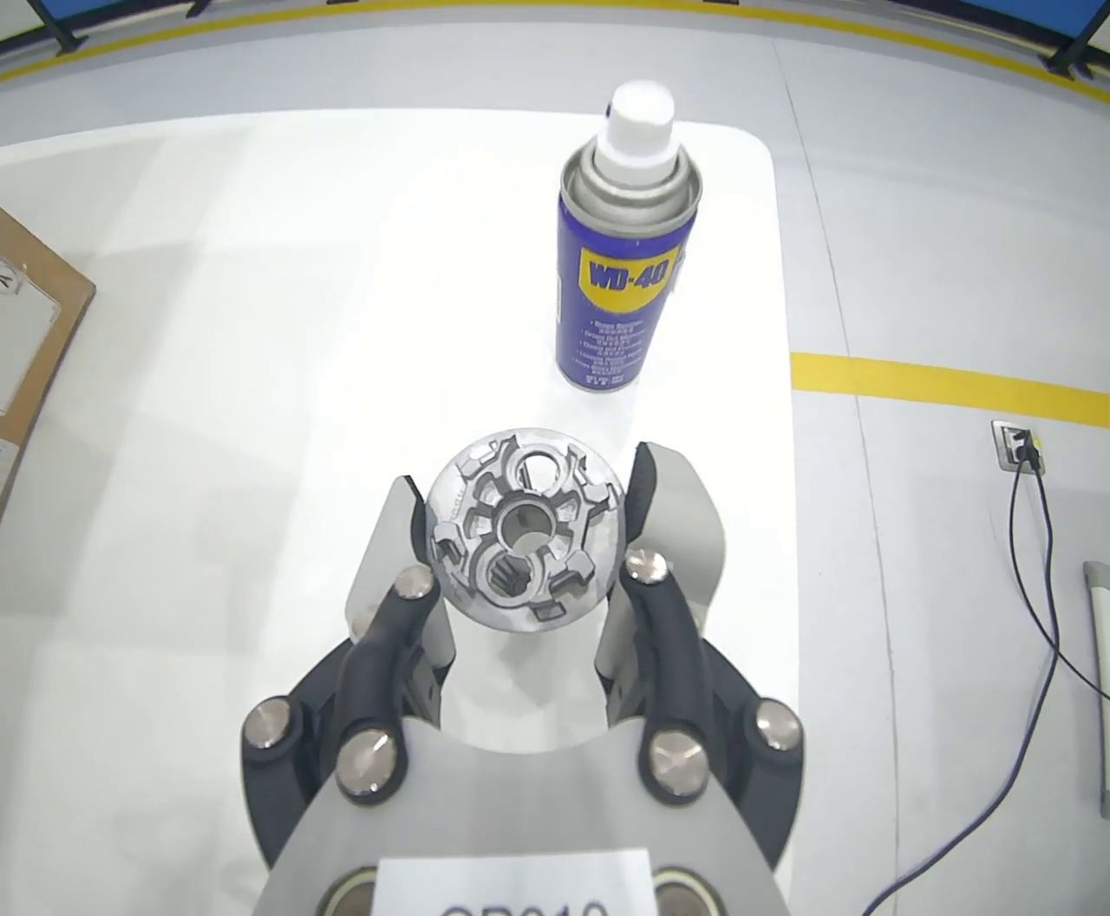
How long is the blue spray can? 117 millimeters.
Set the gripper width for the blue spray can: how wide is it? 42 millimeters.
